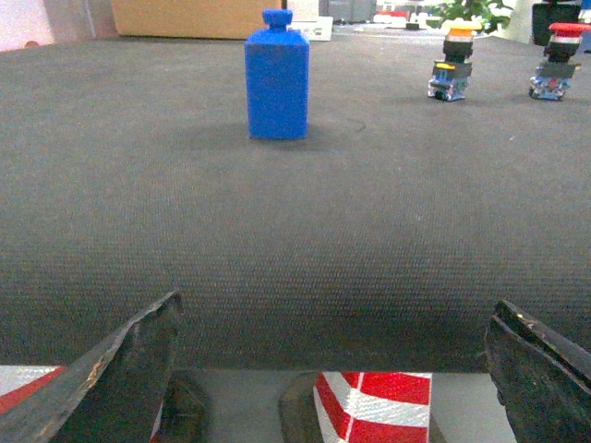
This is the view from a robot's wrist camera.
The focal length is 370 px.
<question>How far apart are pixel (488, 252) and pixel (88, 161) in real space, point to point?
a. 10.0 inches
b. 6.1 inches</question>
<answer>a</answer>
<question>In this image, which is closer: pixel (488, 252) or pixel (164, 163)?
a. pixel (164, 163)
b. pixel (488, 252)</question>
<answer>b</answer>
<question>depth from camera for pixel (433, 226)
a. 22.4 inches
b. 38.6 inches
c. 13.0 inches
d. 7.5 inches</question>
<answer>d</answer>
